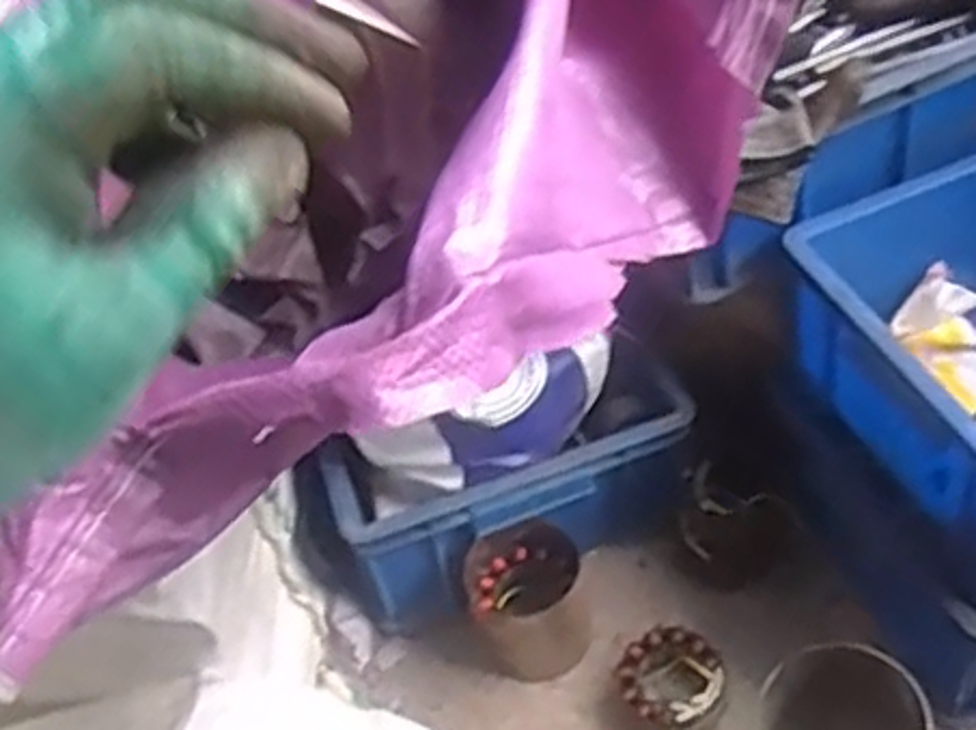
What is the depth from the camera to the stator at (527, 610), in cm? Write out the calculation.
Edge pixels: (528, 520), (528, 681)
Real size across the line of sight ≈ 13.2 cm
Apparent size = 681 - 520 = 161 px
Focal length ≈ 1210 px
Distance from the camera = focal length · real size / apparent size = 1210 · 13.2 / 161 = 99.2 cm
